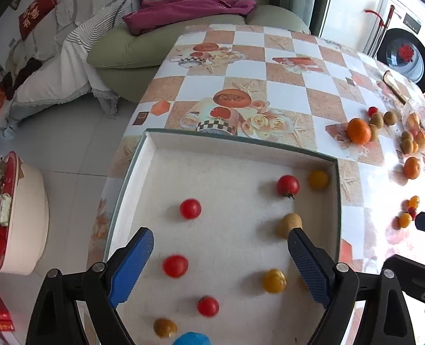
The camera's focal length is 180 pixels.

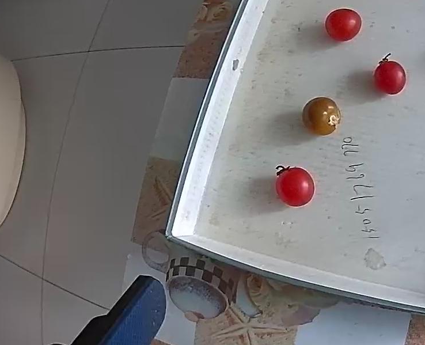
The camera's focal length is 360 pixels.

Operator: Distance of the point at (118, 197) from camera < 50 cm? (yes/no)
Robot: no
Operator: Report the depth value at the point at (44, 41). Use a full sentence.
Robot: The point at (44, 41) is at a depth of 122.5 cm.
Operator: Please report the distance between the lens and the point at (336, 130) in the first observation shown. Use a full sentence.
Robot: The range from the camera to the point at (336, 130) in the first observation shown is 20.9 cm.
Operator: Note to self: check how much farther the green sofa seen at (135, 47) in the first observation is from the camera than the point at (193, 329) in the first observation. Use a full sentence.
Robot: The camera's distance to the green sofa seen at (135, 47) in the first observation is greater than its distance to the point at (193, 329) in the first observation by 44.2 cm.
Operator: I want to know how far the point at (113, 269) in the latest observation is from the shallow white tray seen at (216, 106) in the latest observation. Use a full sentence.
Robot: The distance separating the point at (113, 269) in the latest observation and the shallow white tray seen at (216, 106) in the latest observation is roughly 81.8 cm.
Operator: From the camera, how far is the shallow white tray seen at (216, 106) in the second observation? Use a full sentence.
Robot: The shallow white tray seen at (216, 106) in the second observation has a depth from the camera of 22.0 cm.
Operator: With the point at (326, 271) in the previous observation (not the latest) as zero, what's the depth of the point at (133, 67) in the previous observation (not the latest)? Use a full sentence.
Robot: The offset in depth of the point at (133, 67) in the previous observation (not the latest) relative to the point at (326, 271) in the previous observation (not the latest) is 59.0 cm.
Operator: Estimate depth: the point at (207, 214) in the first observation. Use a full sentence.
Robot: The picture puts the point at (207, 214) in the first observation at a depth of 17.6 cm.
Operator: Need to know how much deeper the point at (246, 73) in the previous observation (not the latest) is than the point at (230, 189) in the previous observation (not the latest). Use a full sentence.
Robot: The point at (246, 73) in the previous observation (not the latest) is more remote from the camera than the point at (230, 189) in the previous observation (not the latest) by 8.0 cm.
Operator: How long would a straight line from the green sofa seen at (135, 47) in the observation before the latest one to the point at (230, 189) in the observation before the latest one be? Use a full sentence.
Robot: The direct distance between the green sofa seen at (135, 47) in the observation before the latest one and the point at (230, 189) in the observation before the latest one works out to 73.0 cm.
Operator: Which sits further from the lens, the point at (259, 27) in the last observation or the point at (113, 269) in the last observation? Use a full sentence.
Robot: Between the point at (113, 269) in the last observation and the point at (259, 27) in the last observation, the one lying at greater depth is the point at (113, 269) in the last observation.
